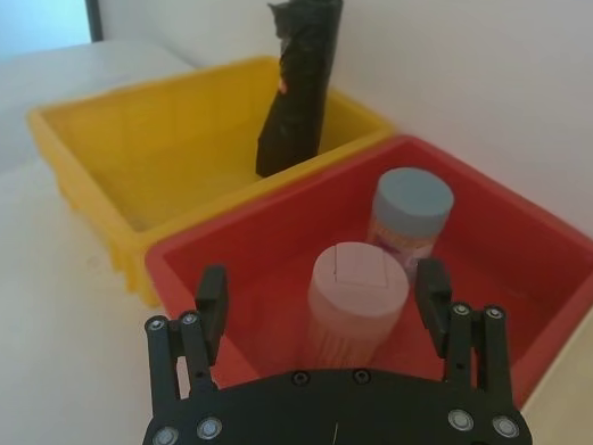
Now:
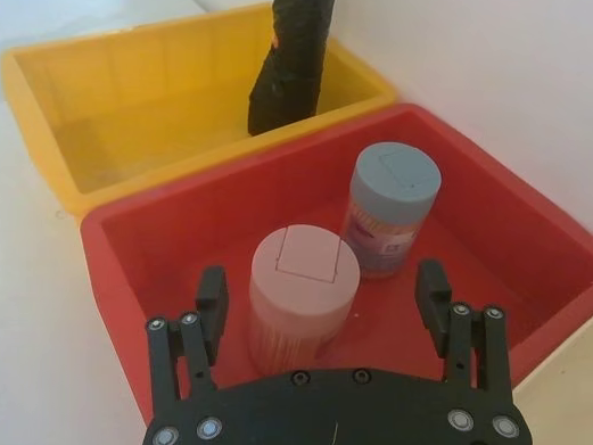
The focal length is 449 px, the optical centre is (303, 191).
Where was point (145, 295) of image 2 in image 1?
hidden
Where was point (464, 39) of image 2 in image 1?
[451, 77]
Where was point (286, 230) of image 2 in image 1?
[335, 248]
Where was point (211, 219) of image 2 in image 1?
[249, 250]
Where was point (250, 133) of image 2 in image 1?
[259, 173]
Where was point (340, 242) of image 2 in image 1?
[384, 254]
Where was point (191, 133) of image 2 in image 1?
[203, 178]
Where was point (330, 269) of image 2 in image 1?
[382, 276]
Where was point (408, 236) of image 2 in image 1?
[427, 248]
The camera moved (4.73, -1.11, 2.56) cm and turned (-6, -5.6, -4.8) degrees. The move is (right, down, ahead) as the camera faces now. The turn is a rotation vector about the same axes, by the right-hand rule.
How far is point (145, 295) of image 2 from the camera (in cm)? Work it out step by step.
In image 1: hidden, so can't triangulate
Depth ≈ 27.0 cm
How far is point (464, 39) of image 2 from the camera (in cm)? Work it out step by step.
In image 1: (451, 77)
Lens distortion: small
Corrected for the turn = (451, 77) rotated by (6, 5.6, 4.8) degrees = (519, 36)
Parallax in x = 519 − 464 = 55 px
Pixels from centre = 519 − 303 = 216 px
Depth = (focal length × move right − pixels from centre × move ahead) ÷ parallax = (449 × 4.73 − 216 × 2.56) ÷ 55 = (2123.77 − 552.96) ÷ 55 = 1570.81 ÷ 55 = 28.6 cm
